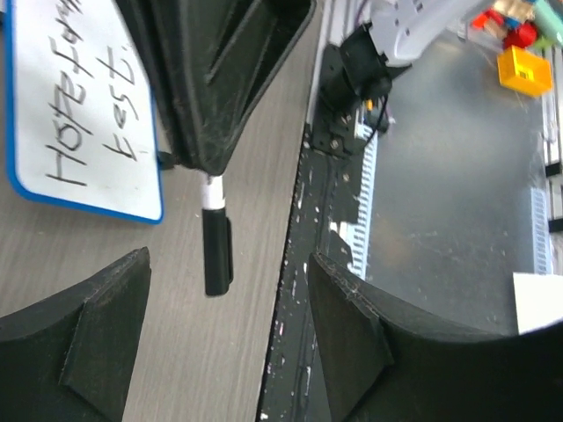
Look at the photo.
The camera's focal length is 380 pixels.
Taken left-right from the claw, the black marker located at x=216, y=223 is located 0.5 cm left.
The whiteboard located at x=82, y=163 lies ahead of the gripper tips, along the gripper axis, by 18.0 cm.
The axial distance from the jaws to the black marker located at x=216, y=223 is 2.1 cm.
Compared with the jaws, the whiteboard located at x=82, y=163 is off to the left.
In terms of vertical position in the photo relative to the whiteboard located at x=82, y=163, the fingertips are further down.
